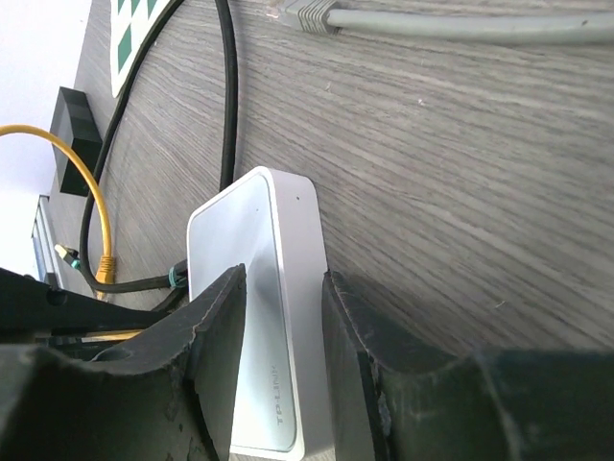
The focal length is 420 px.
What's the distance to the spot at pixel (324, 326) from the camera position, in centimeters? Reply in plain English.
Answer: The depth is 12.8 cm.
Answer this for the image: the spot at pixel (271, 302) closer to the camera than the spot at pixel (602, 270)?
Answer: No
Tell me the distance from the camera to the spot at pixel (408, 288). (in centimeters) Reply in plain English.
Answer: 13.1 cm or so.
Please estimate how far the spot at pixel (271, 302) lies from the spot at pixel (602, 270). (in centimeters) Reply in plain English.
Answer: I'd say 9.5 cm.
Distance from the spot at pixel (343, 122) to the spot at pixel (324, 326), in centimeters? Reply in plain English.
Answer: 7.8 cm or so.
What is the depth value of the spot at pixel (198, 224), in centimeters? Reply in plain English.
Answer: Somewhere near 18.6 cm.
